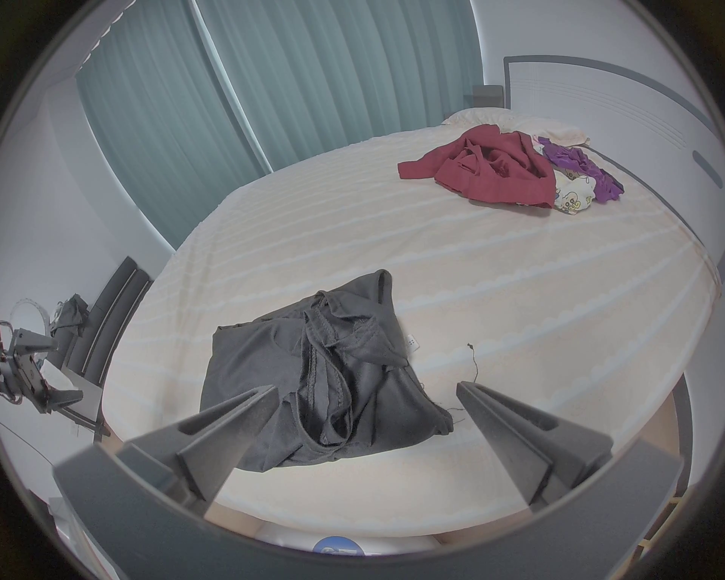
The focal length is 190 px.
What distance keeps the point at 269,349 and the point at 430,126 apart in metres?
1.777

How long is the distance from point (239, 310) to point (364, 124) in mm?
1508

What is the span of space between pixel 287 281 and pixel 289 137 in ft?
4.766

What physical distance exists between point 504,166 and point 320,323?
17.65 inches

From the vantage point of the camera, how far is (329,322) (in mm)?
196

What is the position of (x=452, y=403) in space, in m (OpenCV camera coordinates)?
(0.084, 0.104, 0.155)

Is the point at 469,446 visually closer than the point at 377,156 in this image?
Yes

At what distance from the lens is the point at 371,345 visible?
0.156 metres

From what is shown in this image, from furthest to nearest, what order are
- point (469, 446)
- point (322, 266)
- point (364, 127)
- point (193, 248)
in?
1. point (364, 127)
2. point (193, 248)
3. point (322, 266)
4. point (469, 446)

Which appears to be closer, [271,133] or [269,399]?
[269,399]

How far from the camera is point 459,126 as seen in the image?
81.4 cm

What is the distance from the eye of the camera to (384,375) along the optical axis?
18.4 cm

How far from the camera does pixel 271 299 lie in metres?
0.307

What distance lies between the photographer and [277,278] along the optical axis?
1.106 ft

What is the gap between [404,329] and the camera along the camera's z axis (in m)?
0.219

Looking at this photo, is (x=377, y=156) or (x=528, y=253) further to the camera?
(x=377, y=156)

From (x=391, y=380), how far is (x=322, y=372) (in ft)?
0.225

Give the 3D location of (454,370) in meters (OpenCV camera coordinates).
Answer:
(0.092, 0.079, 0.175)

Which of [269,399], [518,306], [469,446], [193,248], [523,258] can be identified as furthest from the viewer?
[193,248]

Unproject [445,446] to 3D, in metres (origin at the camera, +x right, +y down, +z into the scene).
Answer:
(0.071, 0.134, 0.133)

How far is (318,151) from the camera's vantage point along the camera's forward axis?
127.7cm

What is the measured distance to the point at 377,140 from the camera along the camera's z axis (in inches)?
36.35

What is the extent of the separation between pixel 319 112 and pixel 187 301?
1.448 m
